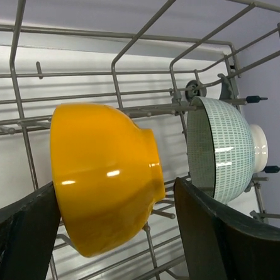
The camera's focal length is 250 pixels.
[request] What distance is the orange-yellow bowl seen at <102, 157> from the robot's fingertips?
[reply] My estimate: 19 mm.
